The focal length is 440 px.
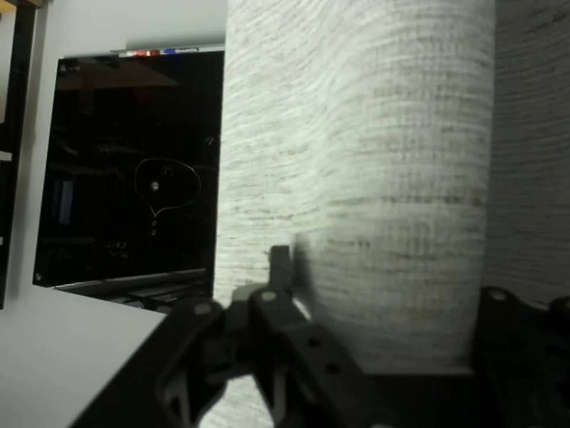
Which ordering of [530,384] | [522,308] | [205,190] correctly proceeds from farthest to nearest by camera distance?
[205,190] → [522,308] → [530,384]

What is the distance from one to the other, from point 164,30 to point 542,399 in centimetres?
185.9

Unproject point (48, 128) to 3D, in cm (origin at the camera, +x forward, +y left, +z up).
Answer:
(184.1, 101.5, 36.6)

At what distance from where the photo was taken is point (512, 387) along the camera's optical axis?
8.3 cm

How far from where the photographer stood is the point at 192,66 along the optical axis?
1.611 metres

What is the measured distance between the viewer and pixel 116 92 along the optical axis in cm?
173.6

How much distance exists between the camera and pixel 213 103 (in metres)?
1.548

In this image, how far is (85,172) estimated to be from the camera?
1.736 m

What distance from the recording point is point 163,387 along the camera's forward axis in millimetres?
89

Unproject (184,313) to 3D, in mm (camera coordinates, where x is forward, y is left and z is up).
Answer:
(114, 26, -26)

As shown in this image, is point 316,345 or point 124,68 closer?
point 316,345

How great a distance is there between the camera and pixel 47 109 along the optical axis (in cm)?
186.2

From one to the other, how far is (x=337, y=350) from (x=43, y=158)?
203.6 centimetres

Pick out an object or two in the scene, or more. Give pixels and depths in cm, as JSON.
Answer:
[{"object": "dark board", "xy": [127, 172], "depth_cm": 165.4}]

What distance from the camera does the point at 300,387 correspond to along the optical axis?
90 millimetres

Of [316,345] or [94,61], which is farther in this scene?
[94,61]

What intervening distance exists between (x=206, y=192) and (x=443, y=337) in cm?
143.3

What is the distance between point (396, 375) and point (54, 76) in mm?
2155
